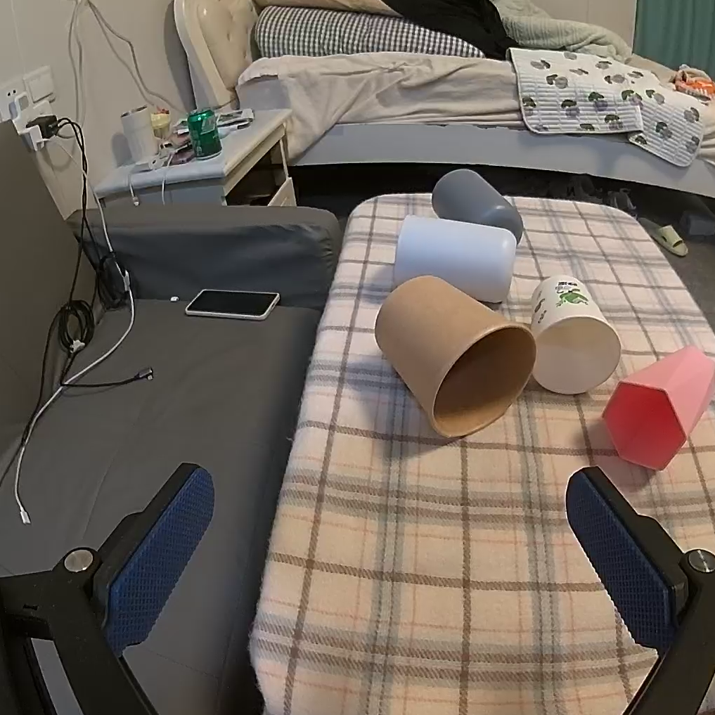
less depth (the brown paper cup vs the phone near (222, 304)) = brown paper cup
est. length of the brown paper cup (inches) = 4.5
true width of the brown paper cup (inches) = 2.9
